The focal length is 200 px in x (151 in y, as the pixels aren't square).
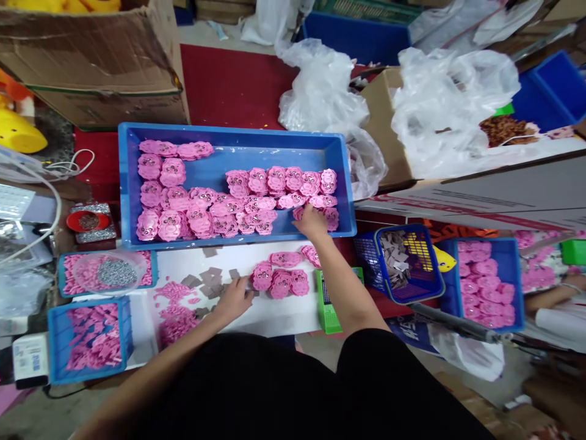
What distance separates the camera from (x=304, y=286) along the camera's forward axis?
1.955ft

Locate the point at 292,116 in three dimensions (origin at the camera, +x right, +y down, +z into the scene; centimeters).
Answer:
(-0.7, -42.3, 61.8)

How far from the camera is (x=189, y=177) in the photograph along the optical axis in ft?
1.756

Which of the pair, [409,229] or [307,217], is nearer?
[307,217]

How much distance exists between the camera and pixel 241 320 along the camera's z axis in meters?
0.561

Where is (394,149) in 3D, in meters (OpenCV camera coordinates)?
(0.277, -0.262, 0.615)

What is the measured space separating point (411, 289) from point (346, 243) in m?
0.247

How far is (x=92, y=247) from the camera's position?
0.444 metres

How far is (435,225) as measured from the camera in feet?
2.771

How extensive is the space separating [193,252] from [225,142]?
1.426 feet

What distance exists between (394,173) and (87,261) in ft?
2.849

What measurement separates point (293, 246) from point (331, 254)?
18.6 centimetres

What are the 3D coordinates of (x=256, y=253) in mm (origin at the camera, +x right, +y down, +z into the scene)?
(-117, 136, 594)

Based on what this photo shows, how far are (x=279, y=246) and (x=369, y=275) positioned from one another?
30.8 centimetres

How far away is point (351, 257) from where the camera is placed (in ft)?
2.349

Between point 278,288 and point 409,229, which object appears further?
point 409,229

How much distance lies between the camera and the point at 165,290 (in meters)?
0.490

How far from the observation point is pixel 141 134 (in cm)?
45.5

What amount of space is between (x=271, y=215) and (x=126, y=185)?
1.240 feet

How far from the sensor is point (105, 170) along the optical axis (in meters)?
0.460

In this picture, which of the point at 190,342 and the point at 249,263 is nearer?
the point at 190,342
